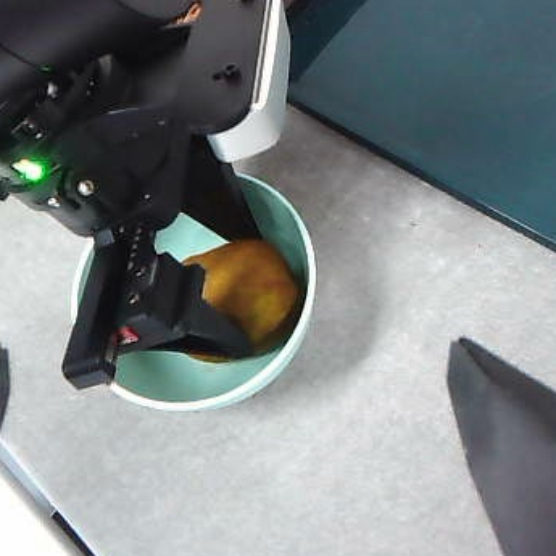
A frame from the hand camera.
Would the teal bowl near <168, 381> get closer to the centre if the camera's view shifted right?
no
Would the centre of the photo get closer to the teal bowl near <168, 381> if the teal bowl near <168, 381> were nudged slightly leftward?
no
